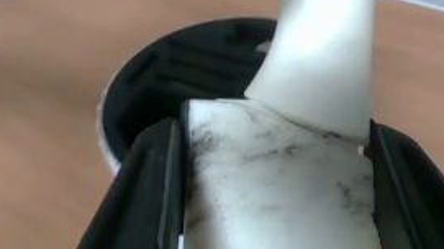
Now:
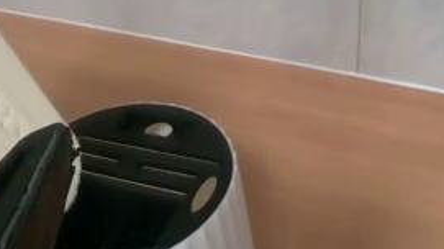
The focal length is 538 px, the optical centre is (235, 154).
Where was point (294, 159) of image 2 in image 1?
[386, 100]
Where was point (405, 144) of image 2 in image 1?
out of view
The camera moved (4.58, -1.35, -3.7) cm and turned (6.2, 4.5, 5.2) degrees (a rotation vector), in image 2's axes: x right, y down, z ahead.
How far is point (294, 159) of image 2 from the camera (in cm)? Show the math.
Same point in image 1: (386, 100)
Lens distortion: small
With the camera's turn undone = (386, 100) rotated by (-6.2, -4.5, -5.2) degrees = (338, 148)
Disparity in x = 338 − 294 = 44 px
Pixels from centre = 338 − 235 = 103 px
Depth = (focal length × move right − pixels from centre × move ahead) ÷ disparity = (538 × 4.58 − 103 × (-3.7)) ÷ 44 = (2464.04 − (-381.1)) ÷ 44 = 2845.14 ÷ 44 = 64.7 cm
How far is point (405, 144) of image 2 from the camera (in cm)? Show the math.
Same point in image 1: out of view, so can't triangulate
Estimated depth ≈ 63.3 cm
